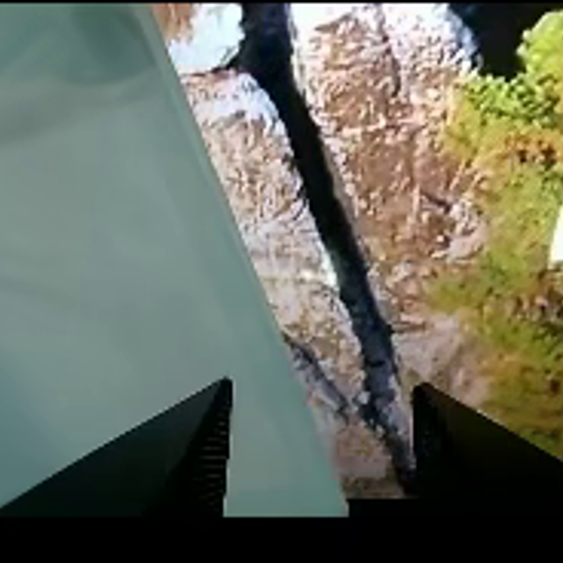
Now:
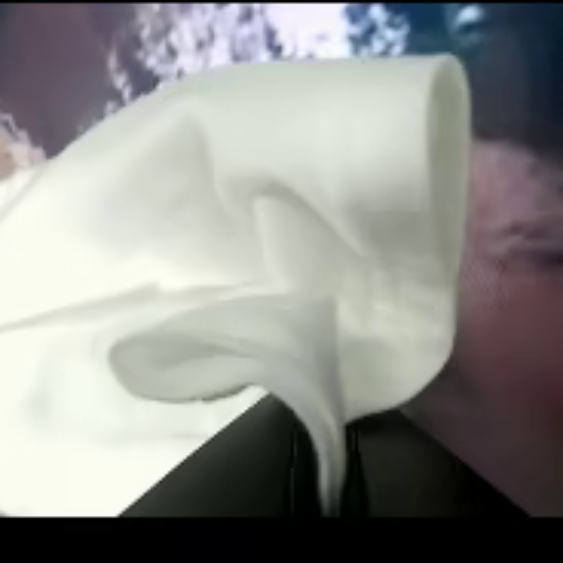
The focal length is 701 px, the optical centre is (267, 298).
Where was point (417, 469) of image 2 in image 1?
on the gripper
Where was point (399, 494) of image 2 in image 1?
on the gripper
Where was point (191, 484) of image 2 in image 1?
on the gripper
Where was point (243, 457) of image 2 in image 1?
on the gripper
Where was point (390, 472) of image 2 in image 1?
on the gripper
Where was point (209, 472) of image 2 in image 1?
on the gripper
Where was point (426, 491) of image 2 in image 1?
on the gripper
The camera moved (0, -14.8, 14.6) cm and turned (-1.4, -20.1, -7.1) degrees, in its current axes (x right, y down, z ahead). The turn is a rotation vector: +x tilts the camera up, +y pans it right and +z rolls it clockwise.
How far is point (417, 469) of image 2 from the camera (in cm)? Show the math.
In image 1: it moves with the camera, so can't triangulate
Depth by eye ≈ 11.4 cm
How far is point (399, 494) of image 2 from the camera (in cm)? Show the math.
In image 1: it moves with the camera, so can't triangulate
Depth by eye ≈ 10.9 cm
